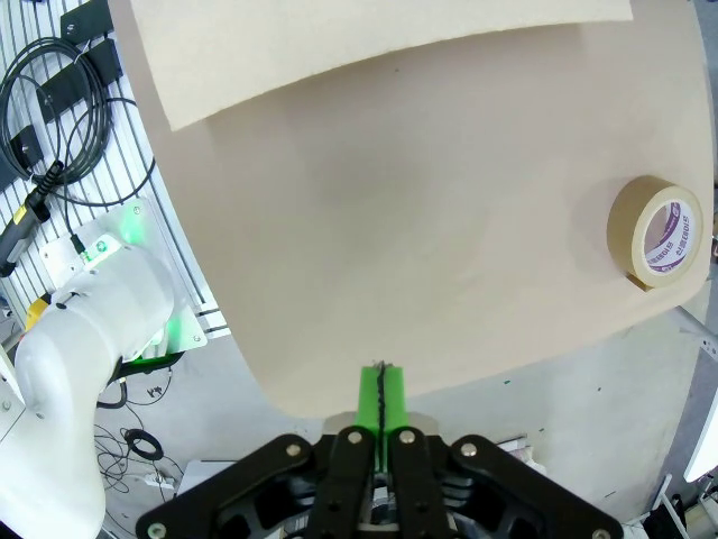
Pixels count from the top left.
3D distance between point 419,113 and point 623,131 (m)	0.22
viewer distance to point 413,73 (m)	0.31
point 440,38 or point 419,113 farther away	point 419,113
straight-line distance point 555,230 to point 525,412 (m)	1.52
